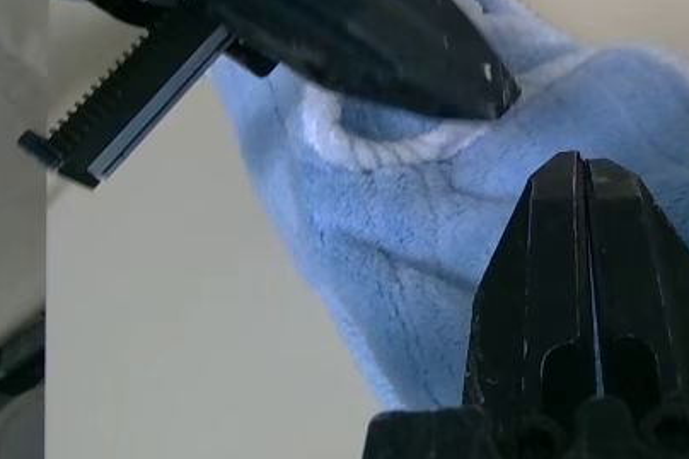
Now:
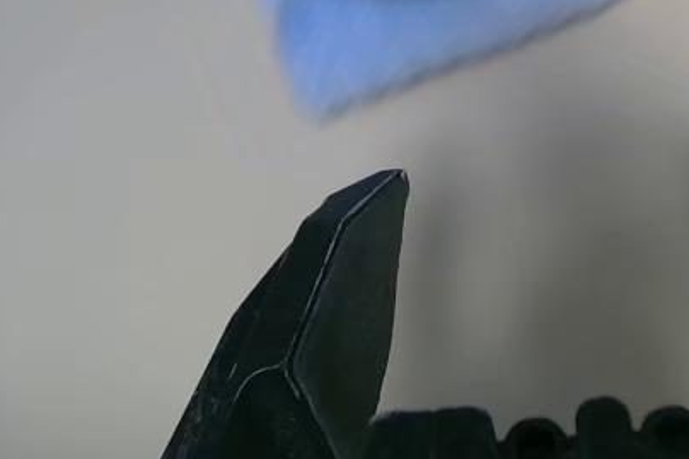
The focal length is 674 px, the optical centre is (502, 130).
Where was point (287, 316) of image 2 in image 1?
on the gripper
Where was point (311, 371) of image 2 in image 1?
on the gripper
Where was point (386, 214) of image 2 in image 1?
on the gripper
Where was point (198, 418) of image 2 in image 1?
on the gripper
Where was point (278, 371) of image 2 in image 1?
on the gripper
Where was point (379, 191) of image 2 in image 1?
on the gripper
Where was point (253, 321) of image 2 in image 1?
on the gripper
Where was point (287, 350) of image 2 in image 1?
on the gripper
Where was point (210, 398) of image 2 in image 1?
on the gripper
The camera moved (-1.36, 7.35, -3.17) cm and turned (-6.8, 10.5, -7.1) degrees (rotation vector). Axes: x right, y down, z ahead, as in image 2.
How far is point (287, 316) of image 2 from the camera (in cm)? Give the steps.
Same point in image 1: it moves with the camera, so can't triangulate
Depth by eye ≈ 8.5 cm
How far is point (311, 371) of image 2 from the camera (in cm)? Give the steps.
Same point in image 1: it moves with the camera, so can't triangulate
Depth by eye ≈ 8.2 cm
